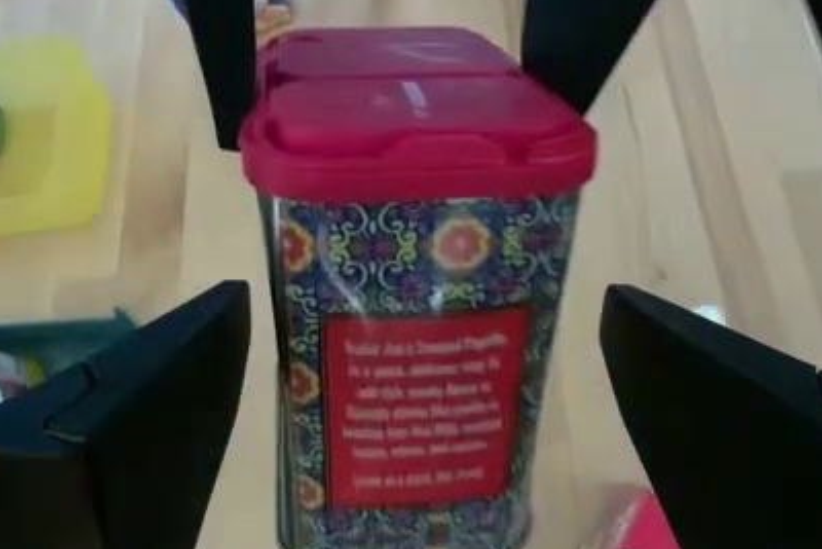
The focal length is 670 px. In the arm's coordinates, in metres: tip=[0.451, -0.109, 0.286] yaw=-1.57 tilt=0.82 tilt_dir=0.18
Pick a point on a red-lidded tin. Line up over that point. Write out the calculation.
Red-lidded tin: pixel (416, 260)
Where the gripper would land: (423, 311)
Offset right in the image ≈ 0.002 m
Offset up in the image ≈ -0.001 m
Image right, in the arm's axes = (cos(yaw), sin(yaw)) = (cos(-1.57), sin(-1.57)) = (0.001, -1.000)
Image up, in the arm's axes = (-sin(yaw), cos(yaw)) = (1.000, 0.001)
Move = offset right · image right + offset up · image up = 0.002 · (0.001, -1.000) + (-0.001) · (1.000, 0.001) = (-0.001, -0.002) m
Target = tip + move = (0.451, -0.109) + (-0.001, -0.002) = (0.450, -0.111) m
Distance to move = √((-0.001)² + (-0.002)²) = 0.002 m
Already lined up (within 0.02 m)? 0.002 < 0.02, so yes
